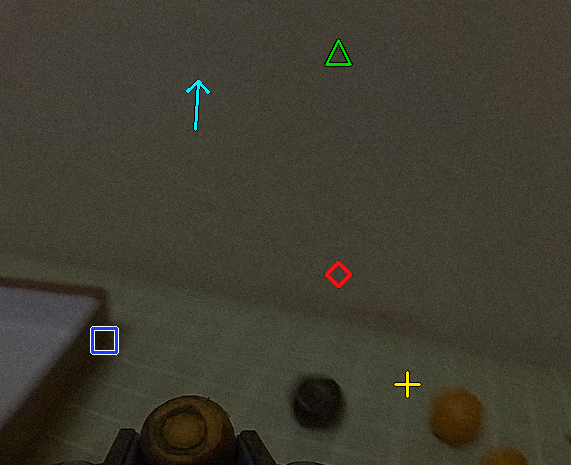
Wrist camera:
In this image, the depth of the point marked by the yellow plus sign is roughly 16 inches.
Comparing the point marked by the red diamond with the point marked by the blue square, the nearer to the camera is the point marked by the blue square.
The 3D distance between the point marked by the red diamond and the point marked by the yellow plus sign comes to 6 inches.
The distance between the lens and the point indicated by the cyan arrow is 20 inches.
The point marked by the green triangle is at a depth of 18 inches.
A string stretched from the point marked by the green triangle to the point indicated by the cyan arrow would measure 6 inches.
